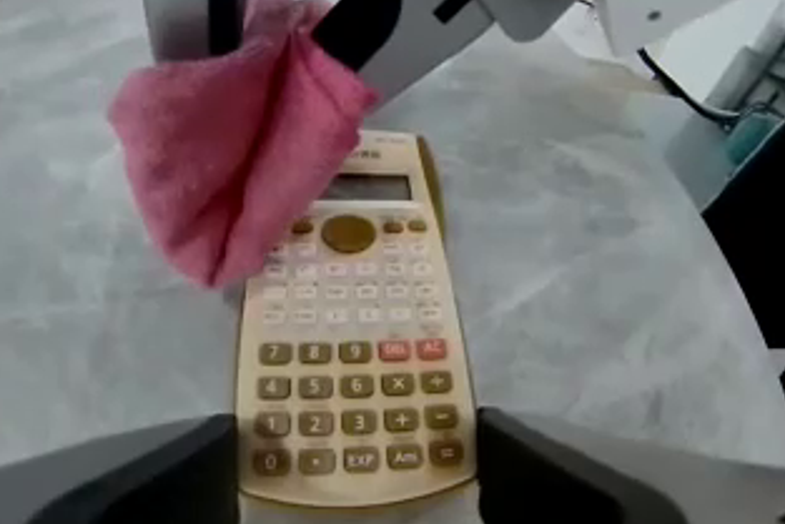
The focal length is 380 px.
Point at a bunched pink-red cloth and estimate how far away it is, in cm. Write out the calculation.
Location: (231, 149)
Endpoints: (194, 60), (303, 214)
Apparent size = √((303 − 194)² + (214 − 60)²) = 189 px
True size ≈ 6.0 cm
Distance = focal length × true size / apparent size = 380 × 6.0 / 189 = 12.1 cm
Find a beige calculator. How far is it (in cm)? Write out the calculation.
Location: (349, 324)
Endpoints: (239, 332), (458, 311)
Apparent size = √((458 − 239)² + (332 − 311)²) = 220 px
True size ≈ 7.6 cm
Distance = focal length × true size / apparent size = 380 × 7.6 / 220 = 13.1 cm
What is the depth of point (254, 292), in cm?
12.8
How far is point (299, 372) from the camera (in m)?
0.114
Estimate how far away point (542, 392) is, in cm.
13.1
